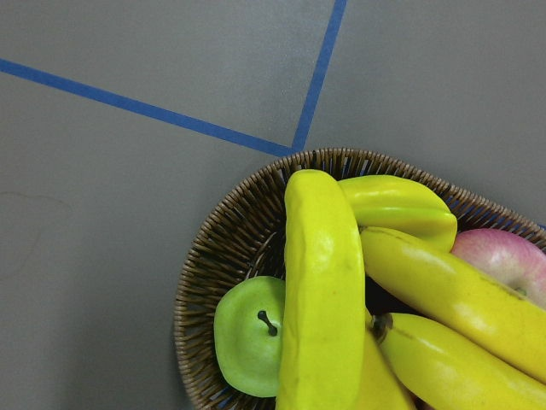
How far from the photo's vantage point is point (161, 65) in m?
0.33

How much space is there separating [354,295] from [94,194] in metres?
0.22

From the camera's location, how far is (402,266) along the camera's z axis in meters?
0.22

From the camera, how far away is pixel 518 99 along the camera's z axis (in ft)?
1.15

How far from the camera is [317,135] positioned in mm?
329

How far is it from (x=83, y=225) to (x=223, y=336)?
142 millimetres

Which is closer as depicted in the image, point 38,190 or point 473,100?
point 38,190

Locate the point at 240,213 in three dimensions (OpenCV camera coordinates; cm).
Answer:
(-2.4, 0.8, 28.6)

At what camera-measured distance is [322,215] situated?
20.7 centimetres

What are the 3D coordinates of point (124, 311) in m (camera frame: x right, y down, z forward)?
(-0.112, 0.081, 0.297)

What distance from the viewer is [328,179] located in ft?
0.77

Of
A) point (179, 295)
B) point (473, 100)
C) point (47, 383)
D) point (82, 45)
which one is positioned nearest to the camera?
point (179, 295)

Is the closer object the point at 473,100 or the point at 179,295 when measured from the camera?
the point at 179,295

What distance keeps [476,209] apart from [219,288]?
0.20 m

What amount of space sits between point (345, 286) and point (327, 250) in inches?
0.76

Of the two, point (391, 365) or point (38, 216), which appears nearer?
point (391, 365)

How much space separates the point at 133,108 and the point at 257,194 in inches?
4.99

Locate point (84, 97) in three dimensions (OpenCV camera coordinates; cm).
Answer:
(-15.1, -8.5, 31.5)

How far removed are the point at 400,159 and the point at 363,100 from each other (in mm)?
59

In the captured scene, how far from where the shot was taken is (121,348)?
0.961 feet

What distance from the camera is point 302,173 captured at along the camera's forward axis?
24.0cm

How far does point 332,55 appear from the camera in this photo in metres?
0.34

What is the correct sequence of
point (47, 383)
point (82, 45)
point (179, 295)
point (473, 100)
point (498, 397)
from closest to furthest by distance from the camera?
point (498, 397), point (179, 295), point (47, 383), point (82, 45), point (473, 100)
